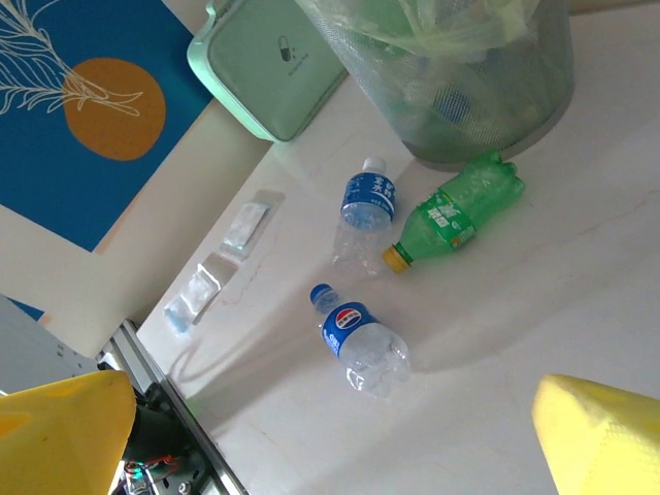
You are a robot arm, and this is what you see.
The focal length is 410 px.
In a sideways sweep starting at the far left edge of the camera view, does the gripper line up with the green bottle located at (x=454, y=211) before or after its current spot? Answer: After
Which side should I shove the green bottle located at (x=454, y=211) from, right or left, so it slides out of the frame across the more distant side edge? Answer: Right
